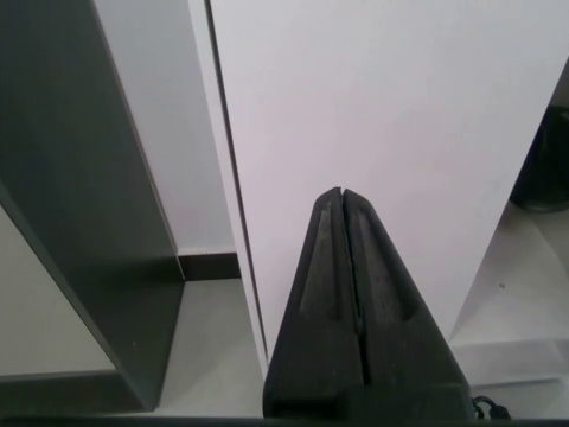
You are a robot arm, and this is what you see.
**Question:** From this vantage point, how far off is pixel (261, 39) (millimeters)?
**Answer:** Pixel (261, 39) sits about 205 mm away.

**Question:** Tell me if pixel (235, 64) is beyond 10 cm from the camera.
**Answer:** Yep

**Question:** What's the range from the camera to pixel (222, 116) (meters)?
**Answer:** I'd estimate 0.234 m.

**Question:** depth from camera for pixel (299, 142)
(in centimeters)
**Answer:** Its depth is about 24.6 cm.

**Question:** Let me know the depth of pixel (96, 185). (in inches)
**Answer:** It's roughly 14.9 in from the lens.

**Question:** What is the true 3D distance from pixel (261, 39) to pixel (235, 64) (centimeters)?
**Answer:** It comes to 2.0 cm.

